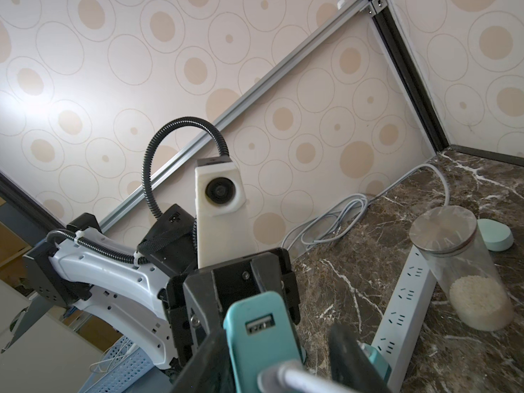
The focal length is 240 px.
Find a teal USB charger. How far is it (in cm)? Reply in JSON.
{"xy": [261, 341], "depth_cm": 9.7}
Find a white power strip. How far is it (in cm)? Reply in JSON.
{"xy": [397, 334], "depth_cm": 35.3}
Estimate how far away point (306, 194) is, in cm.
74.1
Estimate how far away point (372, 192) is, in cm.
75.7
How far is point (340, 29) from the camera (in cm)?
60.5
